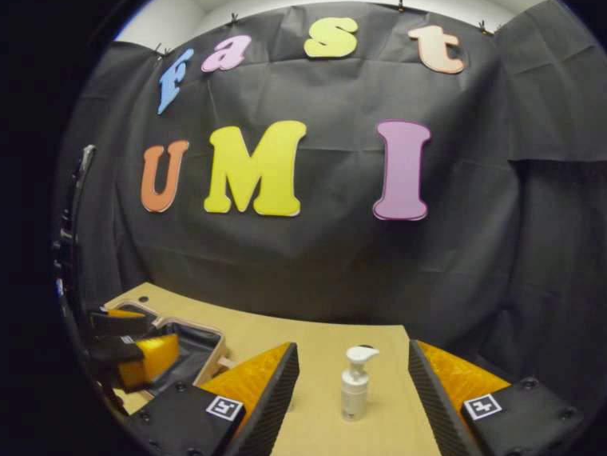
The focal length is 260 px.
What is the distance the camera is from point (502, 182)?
63.7cm

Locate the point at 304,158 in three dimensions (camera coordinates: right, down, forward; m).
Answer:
(-0.002, -0.223, 0.700)

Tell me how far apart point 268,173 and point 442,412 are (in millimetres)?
738

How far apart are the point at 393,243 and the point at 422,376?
62.6cm

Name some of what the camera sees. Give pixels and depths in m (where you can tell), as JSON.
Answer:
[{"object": "white pump bottle", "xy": [354, 387], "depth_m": 0.308}, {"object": "wooden table", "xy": [322, 451]}, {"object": "case", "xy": [194, 343], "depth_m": 0.554}]

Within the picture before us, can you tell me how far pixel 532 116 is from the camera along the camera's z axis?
0.522 metres

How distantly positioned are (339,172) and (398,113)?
27.8 cm

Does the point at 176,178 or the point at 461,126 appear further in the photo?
the point at 176,178

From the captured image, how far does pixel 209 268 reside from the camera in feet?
2.690

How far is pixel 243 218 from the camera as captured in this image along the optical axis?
766mm

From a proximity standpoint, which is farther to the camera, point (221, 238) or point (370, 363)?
point (221, 238)

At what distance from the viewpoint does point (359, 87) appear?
2.178 ft

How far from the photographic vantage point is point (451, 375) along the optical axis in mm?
82

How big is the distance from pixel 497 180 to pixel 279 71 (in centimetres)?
86.6

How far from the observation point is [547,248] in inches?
20.62

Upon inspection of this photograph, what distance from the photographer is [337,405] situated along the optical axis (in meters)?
0.378

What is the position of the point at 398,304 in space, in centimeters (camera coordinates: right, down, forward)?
(28.7, 27.1, 70.9)

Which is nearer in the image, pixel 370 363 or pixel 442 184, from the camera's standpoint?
pixel 370 363
